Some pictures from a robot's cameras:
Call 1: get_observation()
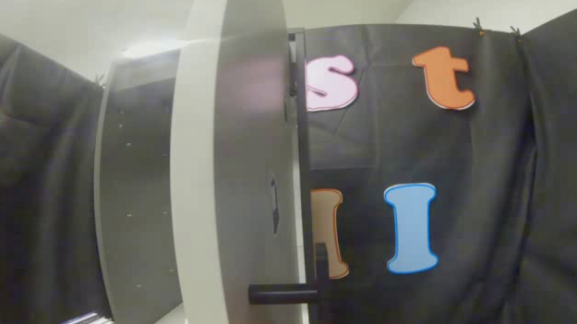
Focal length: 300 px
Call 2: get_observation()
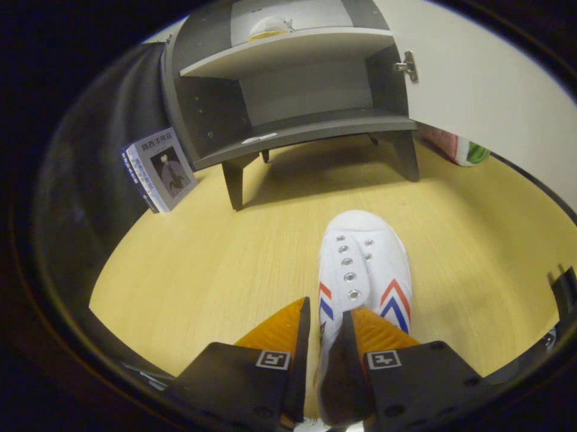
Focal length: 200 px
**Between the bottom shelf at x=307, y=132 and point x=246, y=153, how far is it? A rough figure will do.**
9 cm

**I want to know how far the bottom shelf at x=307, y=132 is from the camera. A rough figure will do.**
24 cm

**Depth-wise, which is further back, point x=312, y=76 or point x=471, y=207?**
Point x=312, y=76

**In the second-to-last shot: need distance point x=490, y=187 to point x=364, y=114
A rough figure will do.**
45 cm

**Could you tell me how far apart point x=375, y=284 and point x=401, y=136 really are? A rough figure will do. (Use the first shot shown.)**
52 cm

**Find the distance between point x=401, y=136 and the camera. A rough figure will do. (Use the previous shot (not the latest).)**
84 cm

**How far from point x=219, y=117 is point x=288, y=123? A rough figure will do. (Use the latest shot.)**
14 cm

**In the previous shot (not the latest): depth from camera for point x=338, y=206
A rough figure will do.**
85 cm

